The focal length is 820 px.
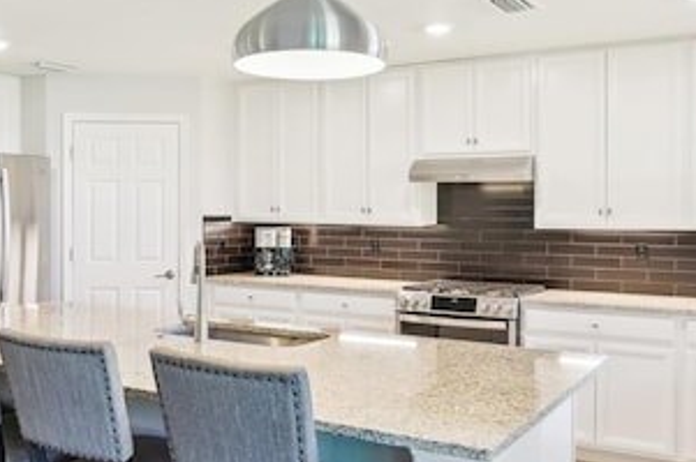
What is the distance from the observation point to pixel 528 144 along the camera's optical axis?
16.0 feet

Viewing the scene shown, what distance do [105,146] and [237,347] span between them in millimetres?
3224

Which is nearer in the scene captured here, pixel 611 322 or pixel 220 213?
pixel 611 322

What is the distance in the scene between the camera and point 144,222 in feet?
18.5

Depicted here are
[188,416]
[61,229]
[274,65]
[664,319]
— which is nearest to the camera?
[188,416]

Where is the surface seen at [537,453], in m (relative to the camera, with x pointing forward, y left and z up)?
(2.18, -0.48, -0.58)

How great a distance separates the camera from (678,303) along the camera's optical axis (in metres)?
4.41

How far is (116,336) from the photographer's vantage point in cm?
302

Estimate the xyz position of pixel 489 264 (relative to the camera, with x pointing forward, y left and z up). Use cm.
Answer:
(534, -89, -21)

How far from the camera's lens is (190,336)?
3142 mm

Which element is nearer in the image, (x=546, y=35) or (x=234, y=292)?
(x=546, y=35)

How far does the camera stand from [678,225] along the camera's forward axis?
14.8ft

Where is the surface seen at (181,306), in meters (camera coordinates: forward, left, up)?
(5.40, 1.11, -0.50)

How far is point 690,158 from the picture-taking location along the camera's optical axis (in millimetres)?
4472

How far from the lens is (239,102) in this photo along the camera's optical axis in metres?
5.90

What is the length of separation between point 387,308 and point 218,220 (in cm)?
160

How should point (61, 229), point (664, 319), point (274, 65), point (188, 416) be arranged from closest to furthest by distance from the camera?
point (188, 416) < point (274, 65) < point (664, 319) < point (61, 229)

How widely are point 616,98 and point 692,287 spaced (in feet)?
3.80

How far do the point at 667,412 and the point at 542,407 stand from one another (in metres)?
2.46

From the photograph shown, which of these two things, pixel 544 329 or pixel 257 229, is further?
pixel 257 229

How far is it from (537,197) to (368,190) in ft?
3.67

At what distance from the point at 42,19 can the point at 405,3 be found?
175cm

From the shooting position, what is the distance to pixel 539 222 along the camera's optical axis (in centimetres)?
487
